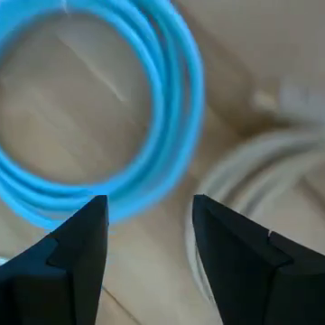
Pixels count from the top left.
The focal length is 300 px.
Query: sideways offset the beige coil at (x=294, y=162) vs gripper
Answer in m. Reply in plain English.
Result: In the left-right direction, the beige coil at (x=294, y=162) is displaced from the claw by 0.076 m right.
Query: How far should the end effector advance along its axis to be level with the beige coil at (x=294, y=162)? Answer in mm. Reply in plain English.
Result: In the pointing direction, the distance still to close between the jaws and the beige coil at (x=294, y=162) is 48 mm.
